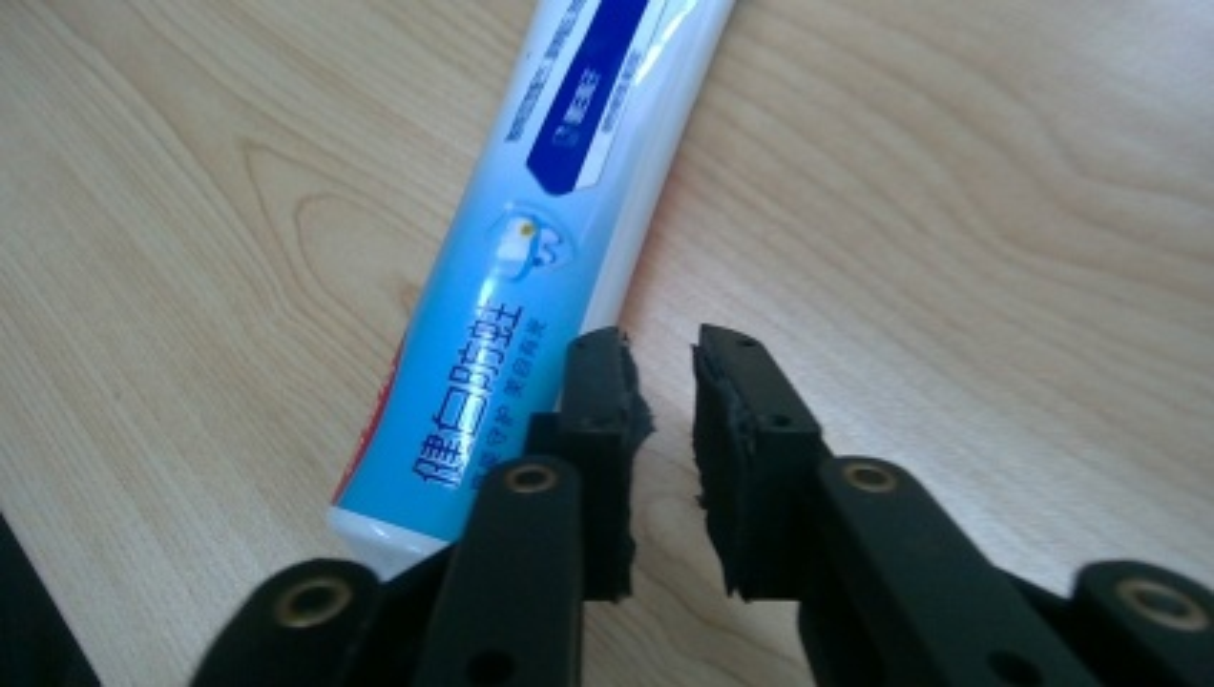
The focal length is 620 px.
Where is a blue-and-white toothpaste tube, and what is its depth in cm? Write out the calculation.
Position in the image: (542, 247)
Opposite edges: (445, 242), (617, 314)
Size in pixels = sqrt((617 - 445)**2 + (314 - 242)**2) = 186 px
Actual size ~ 3.6 cm
Depth = focal length * actual size / size in pixels = 620 * 3.6 / 186 = 12.0 cm
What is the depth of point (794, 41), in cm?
16.4
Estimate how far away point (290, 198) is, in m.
0.167
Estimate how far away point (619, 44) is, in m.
0.132
